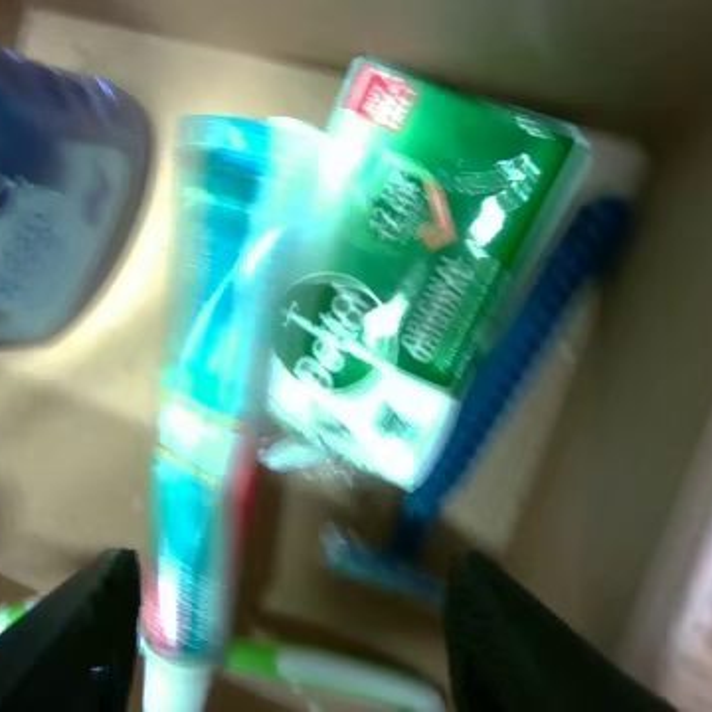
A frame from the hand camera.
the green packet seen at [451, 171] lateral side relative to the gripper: right
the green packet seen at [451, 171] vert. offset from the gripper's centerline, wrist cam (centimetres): 4.9 up
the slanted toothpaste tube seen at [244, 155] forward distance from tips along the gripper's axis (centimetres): 4.7
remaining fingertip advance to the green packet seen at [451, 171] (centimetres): 7.4
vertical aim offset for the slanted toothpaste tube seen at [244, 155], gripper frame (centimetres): 5.6 up
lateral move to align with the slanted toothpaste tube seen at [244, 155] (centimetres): 0.7 to the left
